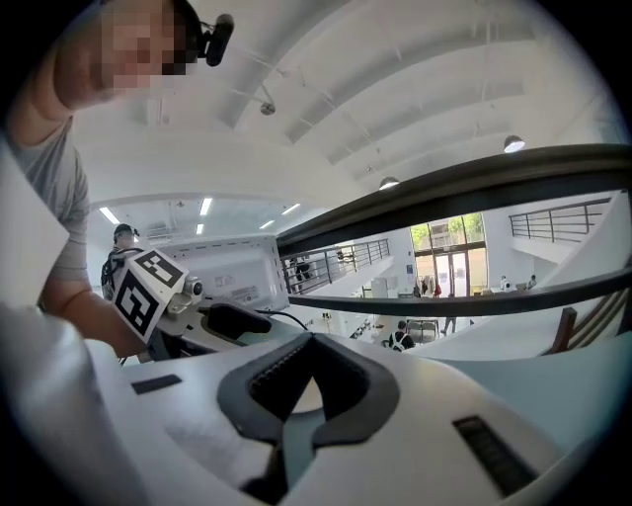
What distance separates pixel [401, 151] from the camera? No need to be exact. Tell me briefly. About 369 centimetres from the camera.
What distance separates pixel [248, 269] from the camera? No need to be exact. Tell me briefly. About 37 centimetres from the camera.
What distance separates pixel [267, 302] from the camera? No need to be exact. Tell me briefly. About 40 centimetres from the camera.
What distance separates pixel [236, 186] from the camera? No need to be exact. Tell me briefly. About 215 centimetres from the camera.
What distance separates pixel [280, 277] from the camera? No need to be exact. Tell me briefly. About 46 centimetres from the camera.
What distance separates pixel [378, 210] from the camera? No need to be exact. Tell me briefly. About 24 centimetres from the camera.
